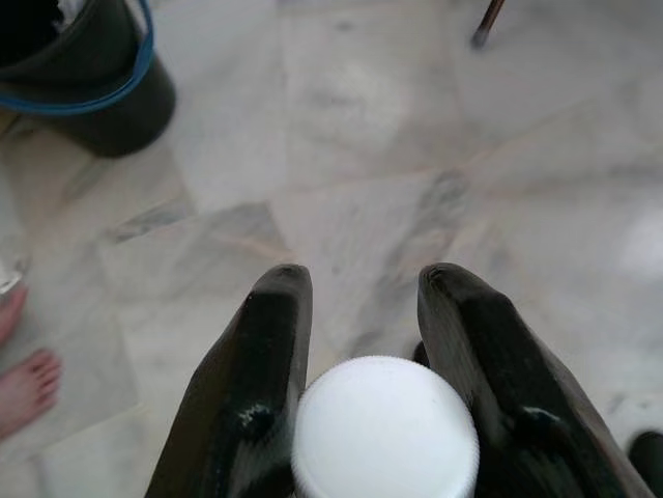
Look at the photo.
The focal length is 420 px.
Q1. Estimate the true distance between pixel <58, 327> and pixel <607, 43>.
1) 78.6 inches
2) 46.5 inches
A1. 2

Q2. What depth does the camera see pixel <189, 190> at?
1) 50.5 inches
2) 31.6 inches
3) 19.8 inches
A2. 2

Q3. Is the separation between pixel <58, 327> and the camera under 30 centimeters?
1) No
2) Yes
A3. 1

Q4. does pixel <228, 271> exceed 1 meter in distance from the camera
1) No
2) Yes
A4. 1

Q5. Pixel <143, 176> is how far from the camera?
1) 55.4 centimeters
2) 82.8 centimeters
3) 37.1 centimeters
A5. 2

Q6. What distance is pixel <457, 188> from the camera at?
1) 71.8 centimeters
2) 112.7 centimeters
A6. 1

